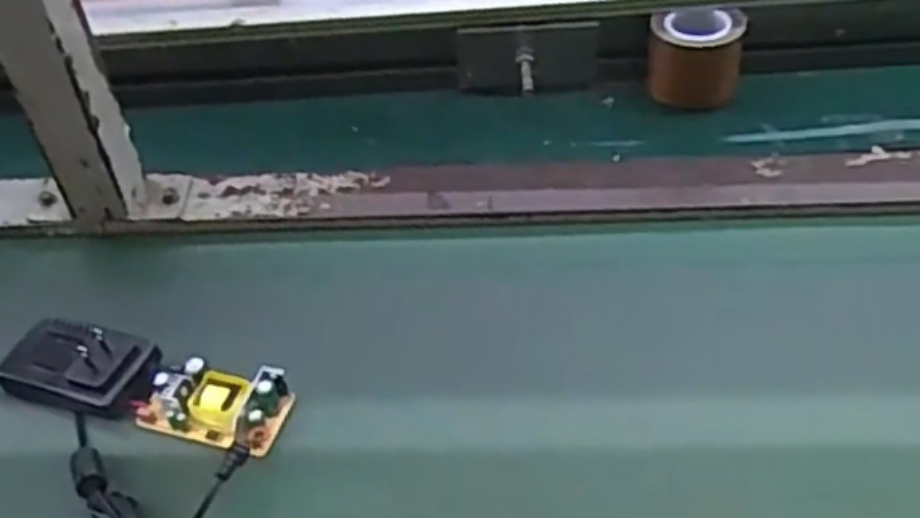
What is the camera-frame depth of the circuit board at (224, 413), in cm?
48.6
